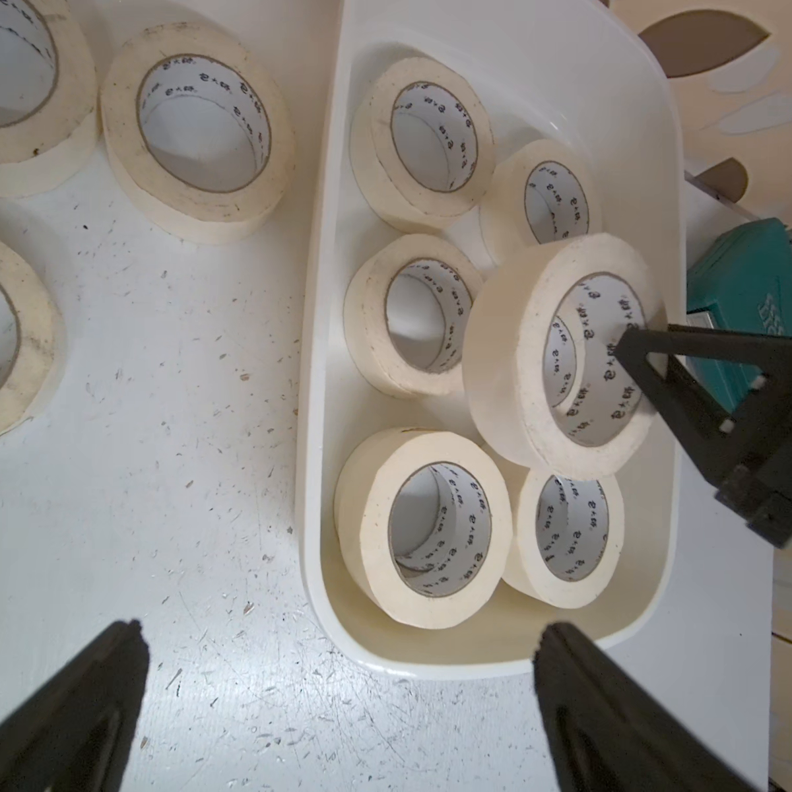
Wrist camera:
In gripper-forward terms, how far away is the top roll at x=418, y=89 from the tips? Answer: 34.3 cm
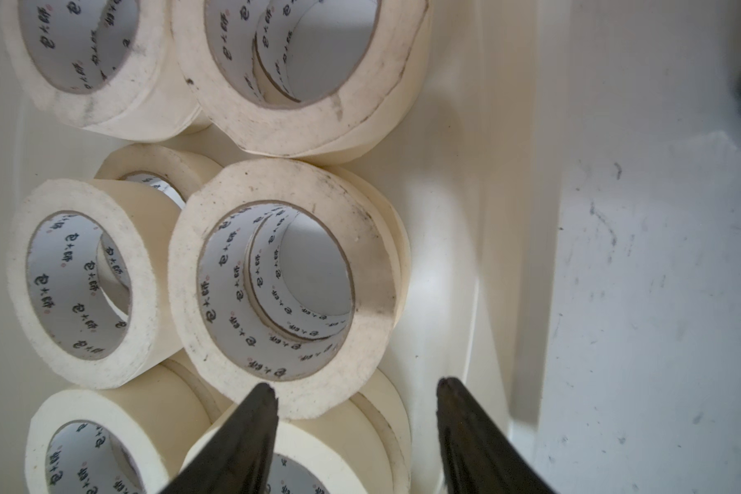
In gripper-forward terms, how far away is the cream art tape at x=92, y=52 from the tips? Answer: 14.5 cm
